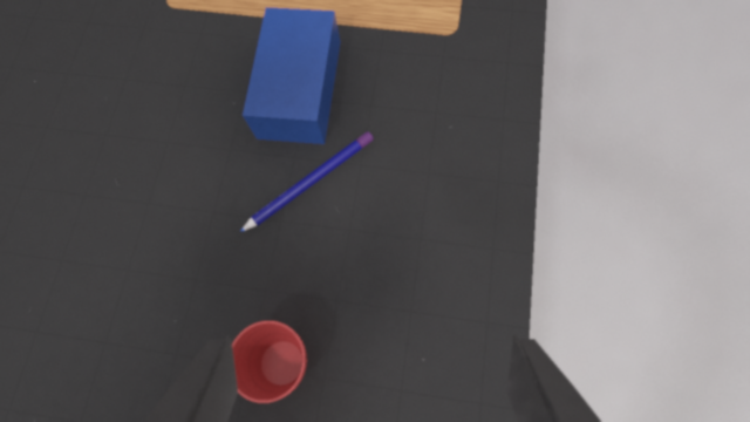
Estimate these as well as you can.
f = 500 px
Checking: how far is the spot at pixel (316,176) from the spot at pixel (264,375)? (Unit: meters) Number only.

0.150

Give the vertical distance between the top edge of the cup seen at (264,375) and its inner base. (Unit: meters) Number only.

0.043

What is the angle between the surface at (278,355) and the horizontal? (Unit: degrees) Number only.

0

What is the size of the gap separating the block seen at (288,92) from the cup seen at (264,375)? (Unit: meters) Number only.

0.147

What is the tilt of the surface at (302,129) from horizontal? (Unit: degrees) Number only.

90

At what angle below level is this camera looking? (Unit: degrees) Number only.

71

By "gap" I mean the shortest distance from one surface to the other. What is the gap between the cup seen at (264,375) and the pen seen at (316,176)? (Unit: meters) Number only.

0.083

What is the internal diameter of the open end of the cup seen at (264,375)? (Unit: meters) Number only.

0.046

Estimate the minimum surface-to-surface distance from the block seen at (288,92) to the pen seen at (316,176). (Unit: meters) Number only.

0.015

